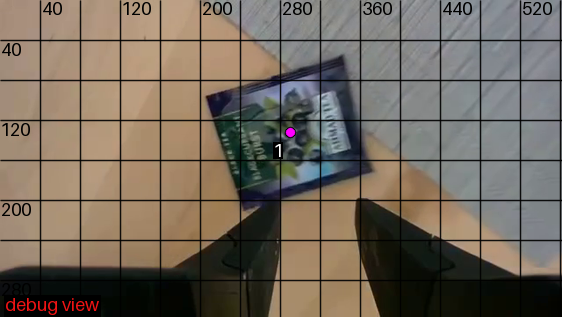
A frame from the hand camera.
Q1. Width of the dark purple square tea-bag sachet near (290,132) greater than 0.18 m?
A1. No

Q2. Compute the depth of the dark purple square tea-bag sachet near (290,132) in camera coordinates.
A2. Depth: 0.157 m.

